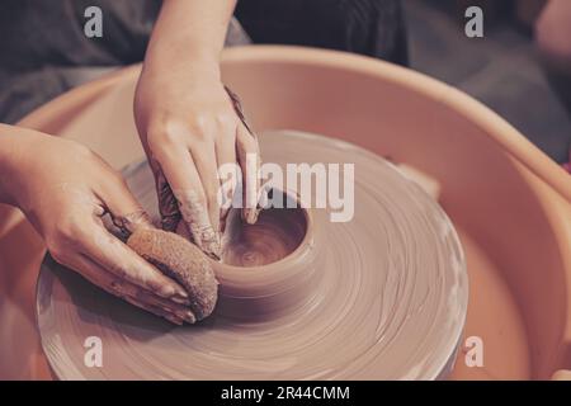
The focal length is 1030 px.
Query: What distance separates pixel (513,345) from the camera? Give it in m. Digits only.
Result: 0.858
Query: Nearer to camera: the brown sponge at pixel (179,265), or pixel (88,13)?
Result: brown sponge at pixel (179,265)
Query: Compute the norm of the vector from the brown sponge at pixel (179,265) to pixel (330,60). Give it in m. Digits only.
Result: 0.346
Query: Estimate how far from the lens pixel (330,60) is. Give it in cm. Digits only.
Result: 97.5
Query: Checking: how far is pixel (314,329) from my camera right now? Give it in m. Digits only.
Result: 0.758
